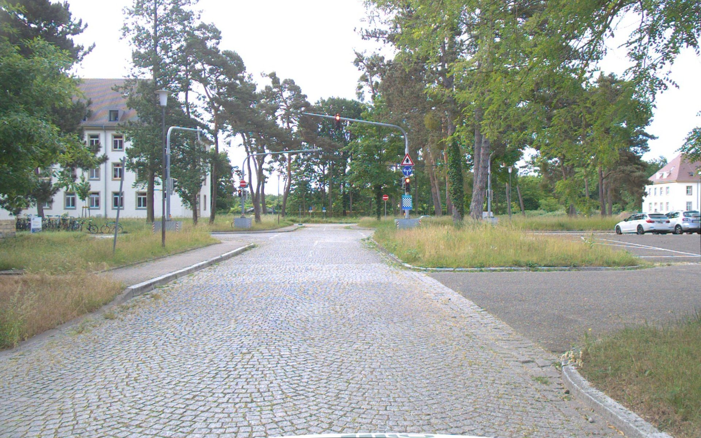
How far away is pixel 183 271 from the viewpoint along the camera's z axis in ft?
50.1

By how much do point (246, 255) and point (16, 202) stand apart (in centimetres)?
1412

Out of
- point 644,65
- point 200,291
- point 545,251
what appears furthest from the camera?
point 545,251

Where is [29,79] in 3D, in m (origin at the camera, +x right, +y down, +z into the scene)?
(-5.19, -2.05, 9.34)

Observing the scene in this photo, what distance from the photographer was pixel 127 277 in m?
13.3

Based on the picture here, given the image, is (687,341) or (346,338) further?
(346,338)

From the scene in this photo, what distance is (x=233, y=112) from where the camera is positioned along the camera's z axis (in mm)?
53100

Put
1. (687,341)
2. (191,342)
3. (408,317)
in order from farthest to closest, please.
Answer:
(408,317) > (191,342) > (687,341)

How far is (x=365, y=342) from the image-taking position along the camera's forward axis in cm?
705

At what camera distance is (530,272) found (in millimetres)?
15114

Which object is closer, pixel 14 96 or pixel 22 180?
pixel 22 180

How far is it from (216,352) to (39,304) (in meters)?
2.81

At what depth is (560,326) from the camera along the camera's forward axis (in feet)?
26.8

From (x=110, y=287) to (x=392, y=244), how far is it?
15486mm

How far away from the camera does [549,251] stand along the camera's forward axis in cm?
1799

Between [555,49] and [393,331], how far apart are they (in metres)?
3.80

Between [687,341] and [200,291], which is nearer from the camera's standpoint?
[687,341]

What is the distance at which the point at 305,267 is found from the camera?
16.3 meters

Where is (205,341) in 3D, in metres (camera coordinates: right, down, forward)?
(-1.80, 1.44, 7.05)

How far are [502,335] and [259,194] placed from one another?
65.3 m

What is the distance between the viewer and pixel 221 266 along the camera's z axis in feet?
58.7

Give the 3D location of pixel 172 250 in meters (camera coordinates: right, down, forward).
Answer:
(-6.51, 1.17, 20.89)

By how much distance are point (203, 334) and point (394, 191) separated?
196ft
